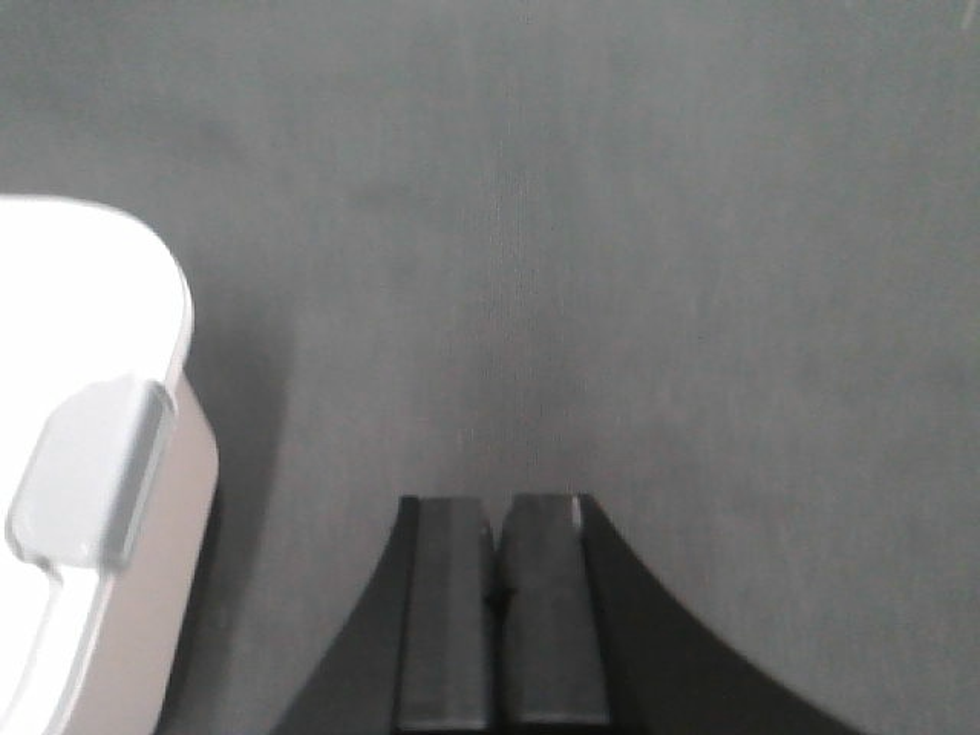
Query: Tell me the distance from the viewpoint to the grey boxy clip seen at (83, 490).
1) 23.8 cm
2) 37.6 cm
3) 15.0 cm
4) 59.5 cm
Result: 1) 23.8 cm
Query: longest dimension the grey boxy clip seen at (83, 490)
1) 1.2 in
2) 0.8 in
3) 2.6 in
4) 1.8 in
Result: 3) 2.6 in
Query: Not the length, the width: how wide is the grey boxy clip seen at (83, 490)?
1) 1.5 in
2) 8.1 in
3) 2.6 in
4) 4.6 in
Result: 1) 1.5 in
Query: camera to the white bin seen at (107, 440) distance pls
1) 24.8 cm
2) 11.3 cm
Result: 1) 24.8 cm
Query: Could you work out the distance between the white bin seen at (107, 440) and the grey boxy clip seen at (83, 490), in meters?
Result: 0.018 m
